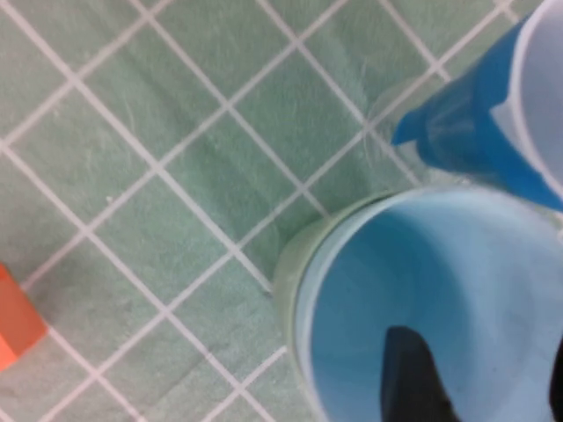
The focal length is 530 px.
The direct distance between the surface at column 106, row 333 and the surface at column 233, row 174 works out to 9.2 cm.
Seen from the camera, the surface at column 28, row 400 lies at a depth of 23.9 cm.
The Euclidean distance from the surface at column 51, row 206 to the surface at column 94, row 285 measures 4.0 cm.
